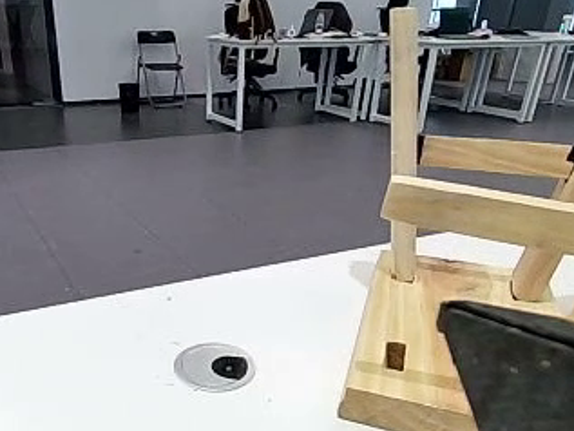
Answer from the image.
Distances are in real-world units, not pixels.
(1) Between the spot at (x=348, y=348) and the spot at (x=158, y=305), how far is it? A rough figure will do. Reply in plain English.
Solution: As the crow flies, the spot at (x=158, y=305) to the spot at (x=348, y=348) is 17 cm.
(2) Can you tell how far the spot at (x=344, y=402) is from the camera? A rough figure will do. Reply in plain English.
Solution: The z-distance from the camera to the spot at (x=344, y=402) is 34 cm.
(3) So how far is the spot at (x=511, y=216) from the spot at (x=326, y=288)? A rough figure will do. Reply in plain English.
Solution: The distance separating the spot at (x=511, y=216) and the spot at (x=326, y=288) is roughly 24 cm.
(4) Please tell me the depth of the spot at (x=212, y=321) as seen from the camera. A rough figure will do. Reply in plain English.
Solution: The distance between the camera and the spot at (x=212, y=321) comes out to 46 cm.
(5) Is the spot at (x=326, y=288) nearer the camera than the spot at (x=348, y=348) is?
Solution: No.
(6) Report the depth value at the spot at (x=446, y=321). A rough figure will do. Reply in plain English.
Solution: The estimated depth of the spot at (x=446, y=321) from the camera is 10 cm.
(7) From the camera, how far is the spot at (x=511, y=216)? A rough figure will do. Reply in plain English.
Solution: The spot at (x=511, y=216) is at a depth of 33 cm.
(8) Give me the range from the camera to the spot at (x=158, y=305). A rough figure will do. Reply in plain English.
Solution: Relative to the camera, the spot at (x=158, y=305) sits at a depth of 48 cm.
